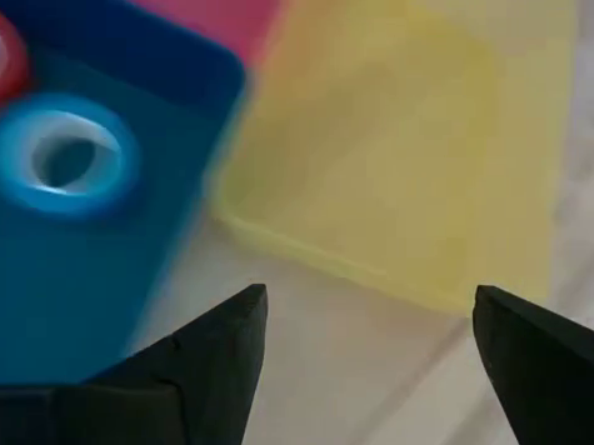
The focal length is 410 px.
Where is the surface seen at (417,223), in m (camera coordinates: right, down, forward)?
(0.085, 0.000, 0.281)

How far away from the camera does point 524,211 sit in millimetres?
246

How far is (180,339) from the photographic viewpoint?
0.075 metres

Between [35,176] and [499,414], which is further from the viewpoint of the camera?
[499,414]

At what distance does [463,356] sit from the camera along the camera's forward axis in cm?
26.5

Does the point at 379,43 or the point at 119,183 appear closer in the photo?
the point at 119,183

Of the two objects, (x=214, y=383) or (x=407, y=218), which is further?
(x=407, y=218)

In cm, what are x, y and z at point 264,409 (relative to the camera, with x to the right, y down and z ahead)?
(-1.8, 10.6, 22.9)

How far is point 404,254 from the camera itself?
0.273 metres

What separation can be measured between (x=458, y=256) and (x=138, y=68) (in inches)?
9.39

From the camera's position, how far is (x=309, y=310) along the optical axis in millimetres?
249

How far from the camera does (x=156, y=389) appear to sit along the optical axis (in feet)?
0.190

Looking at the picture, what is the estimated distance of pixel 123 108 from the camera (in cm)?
25.0

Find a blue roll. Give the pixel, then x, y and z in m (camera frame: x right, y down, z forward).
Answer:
(61,155), at (-0.129, -0.037, 0.233)

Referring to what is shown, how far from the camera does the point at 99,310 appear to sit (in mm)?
222

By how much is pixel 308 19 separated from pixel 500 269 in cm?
22.2

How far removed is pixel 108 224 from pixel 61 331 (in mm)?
60

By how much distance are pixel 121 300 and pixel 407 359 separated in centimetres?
17.4
